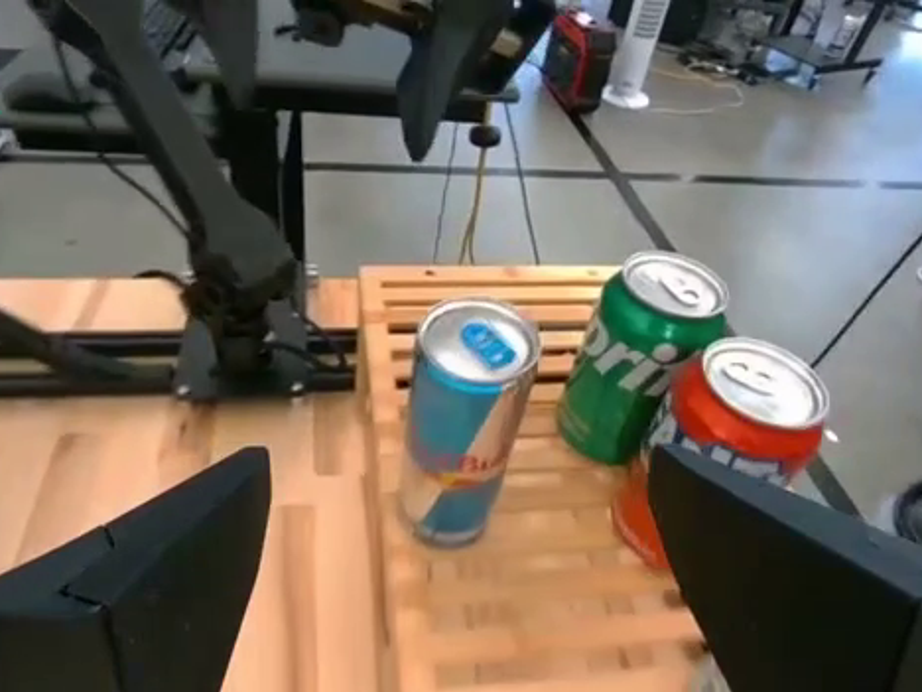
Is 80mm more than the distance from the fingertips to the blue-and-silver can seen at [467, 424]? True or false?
false
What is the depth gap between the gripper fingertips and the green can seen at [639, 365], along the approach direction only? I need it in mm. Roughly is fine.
208mm
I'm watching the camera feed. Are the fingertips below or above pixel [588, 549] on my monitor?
above
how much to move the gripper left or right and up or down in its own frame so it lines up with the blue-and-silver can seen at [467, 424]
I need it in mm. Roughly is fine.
15mm right, 64mm down
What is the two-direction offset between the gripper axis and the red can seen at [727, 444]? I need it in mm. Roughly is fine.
126mm right, 73mm down
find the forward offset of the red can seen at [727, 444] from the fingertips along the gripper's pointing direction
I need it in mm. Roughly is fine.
143mm
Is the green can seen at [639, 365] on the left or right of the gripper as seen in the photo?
right
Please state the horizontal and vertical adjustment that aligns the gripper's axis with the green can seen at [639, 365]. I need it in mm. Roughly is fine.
109mm right, 62mm down
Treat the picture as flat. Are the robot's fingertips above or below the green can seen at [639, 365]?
below
